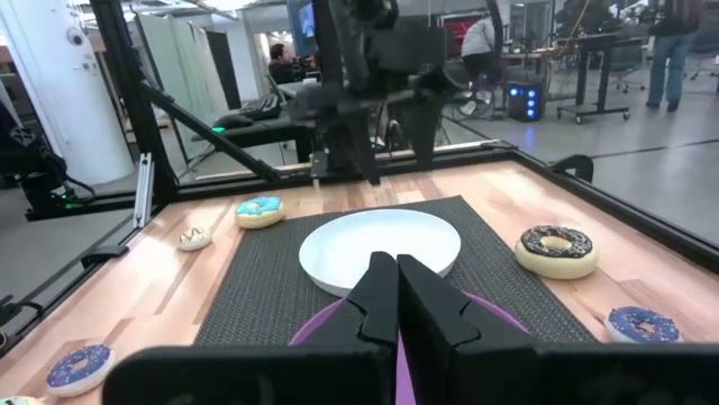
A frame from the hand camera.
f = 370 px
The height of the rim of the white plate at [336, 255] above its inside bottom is 0.7 inches.
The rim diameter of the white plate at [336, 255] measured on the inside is 7.2 inches.
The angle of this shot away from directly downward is 67 degrees.
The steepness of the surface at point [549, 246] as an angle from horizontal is 3 degrees.
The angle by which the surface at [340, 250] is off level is 2 degrees.
